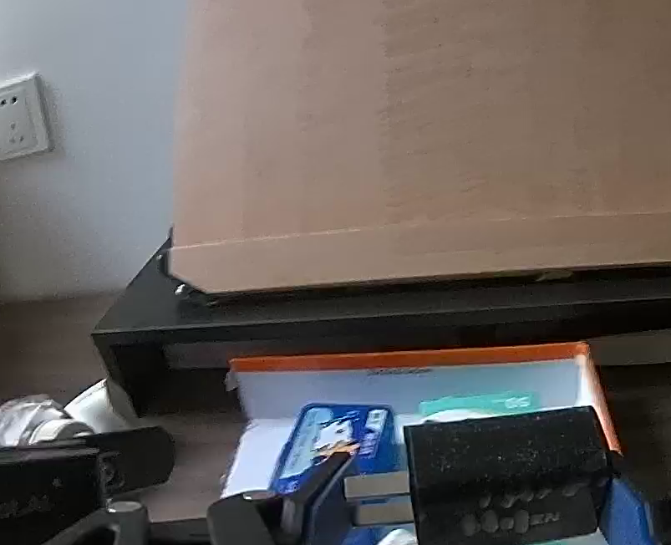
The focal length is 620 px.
range the point at (467, 258) to the black plug adapter at pixel (505, 491) - 28.5 cm
the black plug adapter at pixel (505, 491) distance from viewpoint - 10.8 cm
distant one of the point at (467, 258), the point at (287, 514) - The point at (467, 258)
camera-to-point at (505, 232) distance - 38.0 cm
the point at (175, 272) depth from viewpoint - 42.5 cm
the point at (479, 325) depth estimate - 36.8 cm
the point at (245, 301) camera range - 41.9 cm
camera-to-point at (217, 129) distance - 44.9 cm
